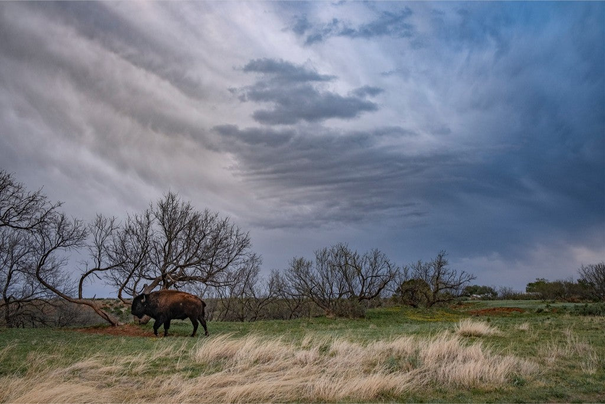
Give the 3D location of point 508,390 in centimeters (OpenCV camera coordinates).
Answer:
(406, 372, 890)

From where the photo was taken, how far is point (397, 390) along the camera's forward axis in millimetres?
8688

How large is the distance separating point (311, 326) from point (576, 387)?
15200 millimetres

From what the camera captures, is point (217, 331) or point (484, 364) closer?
point (484, 364)

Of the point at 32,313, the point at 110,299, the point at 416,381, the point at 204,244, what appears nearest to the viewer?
the point at 416,381

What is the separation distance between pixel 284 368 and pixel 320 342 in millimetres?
2978

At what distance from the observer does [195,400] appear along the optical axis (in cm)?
769

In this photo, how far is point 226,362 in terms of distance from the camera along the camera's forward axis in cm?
1087

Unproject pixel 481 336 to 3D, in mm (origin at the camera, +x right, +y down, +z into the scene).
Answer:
(6418, 4822, 16141)

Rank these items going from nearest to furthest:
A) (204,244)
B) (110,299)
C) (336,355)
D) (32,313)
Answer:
(336,355) → (204,244) → (32,313) → (110,299)

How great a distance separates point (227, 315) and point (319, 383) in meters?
34.2

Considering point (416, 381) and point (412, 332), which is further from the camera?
point (412, 332)

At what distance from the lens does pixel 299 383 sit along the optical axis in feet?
28.7

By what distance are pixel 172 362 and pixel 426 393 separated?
5.94 m

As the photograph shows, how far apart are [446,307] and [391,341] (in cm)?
2289

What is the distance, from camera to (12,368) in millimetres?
10266

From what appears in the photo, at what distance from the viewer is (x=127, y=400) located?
25.9 feet

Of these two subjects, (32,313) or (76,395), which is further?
(32,313)

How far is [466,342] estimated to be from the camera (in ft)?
47.3

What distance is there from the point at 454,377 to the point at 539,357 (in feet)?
12.8

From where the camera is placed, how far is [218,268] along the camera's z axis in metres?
24.7

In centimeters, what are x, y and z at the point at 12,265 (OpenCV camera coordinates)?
(-1610, 351, 2505)

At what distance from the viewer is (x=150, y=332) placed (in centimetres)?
1983
